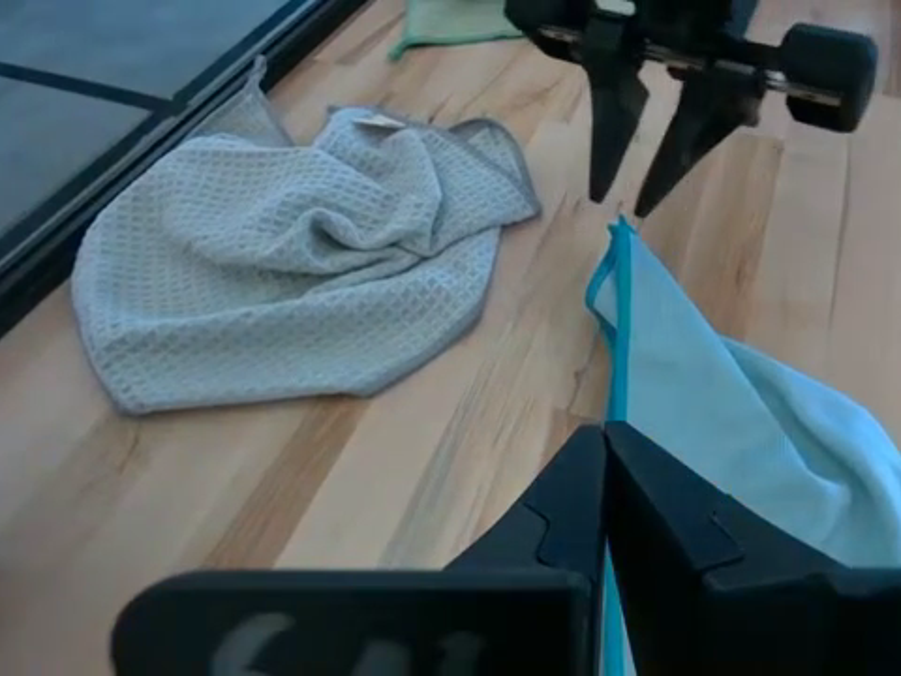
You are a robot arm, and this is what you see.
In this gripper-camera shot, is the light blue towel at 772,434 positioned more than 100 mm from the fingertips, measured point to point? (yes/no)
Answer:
Yes.
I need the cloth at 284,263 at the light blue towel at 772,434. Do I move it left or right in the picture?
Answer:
Right.
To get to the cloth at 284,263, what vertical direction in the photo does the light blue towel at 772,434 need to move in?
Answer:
Up.
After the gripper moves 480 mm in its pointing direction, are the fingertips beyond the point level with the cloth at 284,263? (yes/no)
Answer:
Yes.
